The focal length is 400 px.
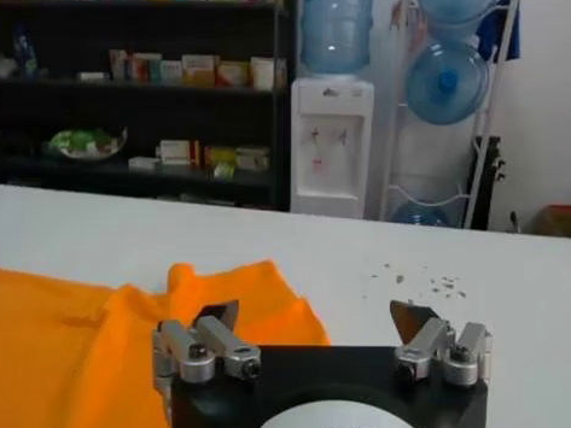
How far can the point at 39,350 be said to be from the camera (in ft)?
1.215

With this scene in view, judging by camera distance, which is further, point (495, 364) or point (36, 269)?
point (36, 269)

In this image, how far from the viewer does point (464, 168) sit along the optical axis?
5.721 ft

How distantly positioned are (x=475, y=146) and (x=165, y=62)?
4.446 feet

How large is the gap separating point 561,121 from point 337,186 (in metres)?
0.983

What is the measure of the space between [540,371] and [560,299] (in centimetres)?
13.3

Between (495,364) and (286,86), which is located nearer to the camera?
(495,364)

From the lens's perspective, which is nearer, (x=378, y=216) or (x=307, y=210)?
(x=307, y=210)

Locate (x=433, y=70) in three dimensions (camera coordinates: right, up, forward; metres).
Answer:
(0.480, 0.463, 1.277)

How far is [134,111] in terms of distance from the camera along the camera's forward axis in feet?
6.340

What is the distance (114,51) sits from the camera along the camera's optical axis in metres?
1.819

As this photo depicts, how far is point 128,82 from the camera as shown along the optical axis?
68.28 inches

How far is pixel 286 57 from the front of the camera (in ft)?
5.453

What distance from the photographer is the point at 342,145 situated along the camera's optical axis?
4.871ft

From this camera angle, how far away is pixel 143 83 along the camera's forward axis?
1692 millimetres

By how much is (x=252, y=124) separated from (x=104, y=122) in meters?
0.759

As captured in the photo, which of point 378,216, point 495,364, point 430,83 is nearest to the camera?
point 495,364

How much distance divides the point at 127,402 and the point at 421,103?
1.272 metres

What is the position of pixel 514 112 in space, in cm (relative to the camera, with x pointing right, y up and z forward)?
(96.0, 42.4, 164.0)

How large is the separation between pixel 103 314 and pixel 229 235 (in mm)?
208

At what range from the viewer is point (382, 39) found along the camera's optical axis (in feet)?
5.029

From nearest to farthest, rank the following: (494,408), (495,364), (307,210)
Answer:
(494,408)
(495,364)
(307,210)

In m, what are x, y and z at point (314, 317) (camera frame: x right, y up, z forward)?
(0.029, -0.105, 0.402)
